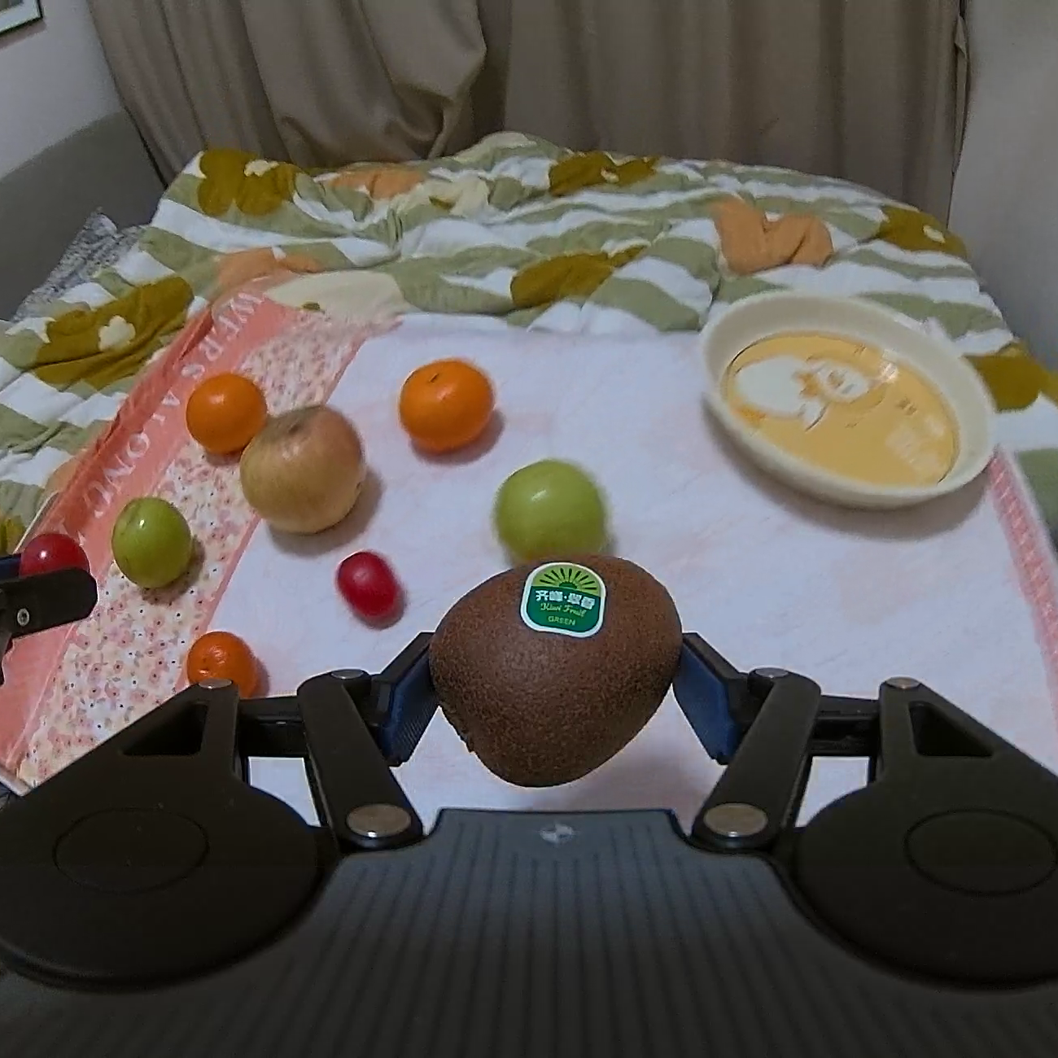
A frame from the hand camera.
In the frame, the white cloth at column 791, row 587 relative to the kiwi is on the right.
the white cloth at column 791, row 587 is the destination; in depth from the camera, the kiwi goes farther
